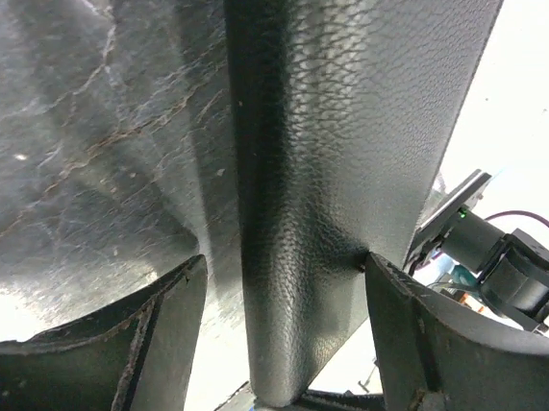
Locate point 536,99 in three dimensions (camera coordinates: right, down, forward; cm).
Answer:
(33.4, -13.6, 46.6)

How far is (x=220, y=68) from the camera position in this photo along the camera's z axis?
112mm

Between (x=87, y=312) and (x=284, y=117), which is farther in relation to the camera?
(x=87, y=312)

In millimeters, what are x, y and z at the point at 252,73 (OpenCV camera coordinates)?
(-5, -30, 87)

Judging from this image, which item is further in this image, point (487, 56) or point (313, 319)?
point (487, 56)

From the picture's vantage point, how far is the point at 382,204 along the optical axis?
5.16 inches

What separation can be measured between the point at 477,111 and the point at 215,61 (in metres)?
0.285

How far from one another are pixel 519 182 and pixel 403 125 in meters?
0.720

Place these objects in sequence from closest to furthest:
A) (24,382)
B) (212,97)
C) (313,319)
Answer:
(24,382), (212,97), (313,319)

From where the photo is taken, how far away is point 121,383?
0.074 metres

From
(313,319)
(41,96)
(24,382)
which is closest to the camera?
(24,382)

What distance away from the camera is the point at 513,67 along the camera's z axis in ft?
1.045

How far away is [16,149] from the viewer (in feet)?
0.284

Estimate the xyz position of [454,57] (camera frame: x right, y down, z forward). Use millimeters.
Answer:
(56, -46, 114)

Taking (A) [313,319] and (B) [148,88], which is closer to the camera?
(B) [148,88]

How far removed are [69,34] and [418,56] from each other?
86 millimetres

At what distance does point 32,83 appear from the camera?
8.1 cm

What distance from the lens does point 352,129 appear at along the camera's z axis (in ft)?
0.322

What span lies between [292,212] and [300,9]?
0.050 metres

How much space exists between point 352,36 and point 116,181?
0.075 m

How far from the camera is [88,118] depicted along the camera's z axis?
9.4cm

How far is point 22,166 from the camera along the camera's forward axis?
9.0 centimetres
